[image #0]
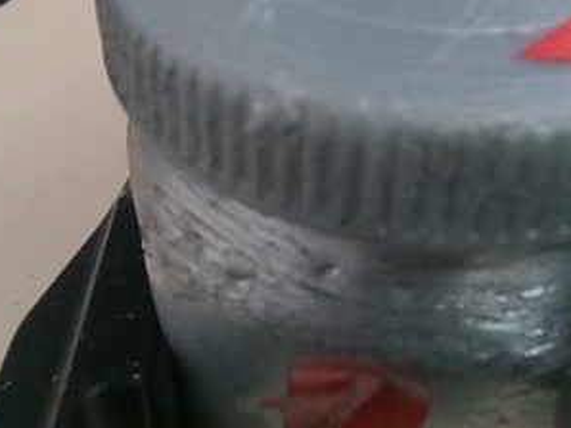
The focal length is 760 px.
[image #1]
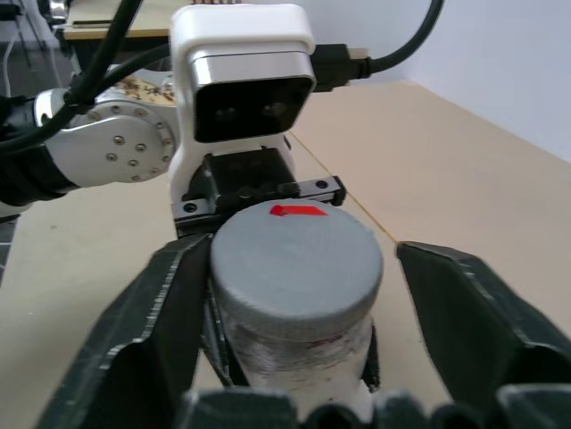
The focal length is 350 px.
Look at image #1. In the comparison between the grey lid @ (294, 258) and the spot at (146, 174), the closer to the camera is the grey lid @ (294, 258).
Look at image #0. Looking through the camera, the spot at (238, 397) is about 6.1 cm away.
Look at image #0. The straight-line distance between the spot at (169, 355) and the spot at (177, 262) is 1.2 cm.
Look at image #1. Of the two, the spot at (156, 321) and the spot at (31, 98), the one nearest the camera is the spot at (156, 321).
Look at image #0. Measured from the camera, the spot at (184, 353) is 6.3 cm away.
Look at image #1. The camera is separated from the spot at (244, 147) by 15.3 cm.
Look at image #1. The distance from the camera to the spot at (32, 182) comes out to 19.9 cm.
